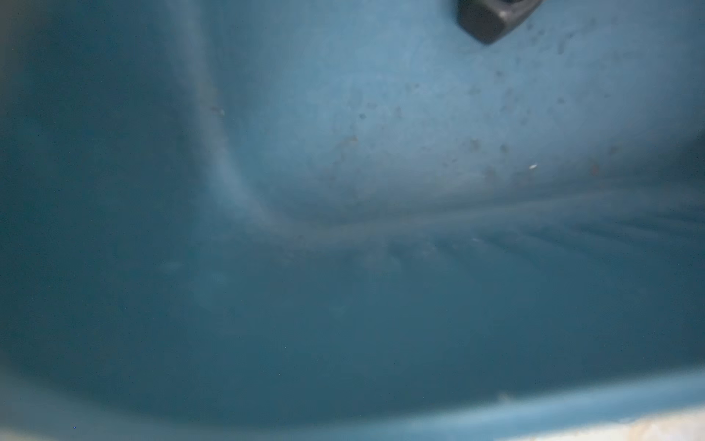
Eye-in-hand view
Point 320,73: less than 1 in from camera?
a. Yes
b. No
b. No
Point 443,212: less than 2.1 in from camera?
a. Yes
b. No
b. No
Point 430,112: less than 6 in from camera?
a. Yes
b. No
a. Yes
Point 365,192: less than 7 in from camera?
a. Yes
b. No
a. Yes
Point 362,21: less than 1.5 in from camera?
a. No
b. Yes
a. No
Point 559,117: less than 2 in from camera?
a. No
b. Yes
a. No
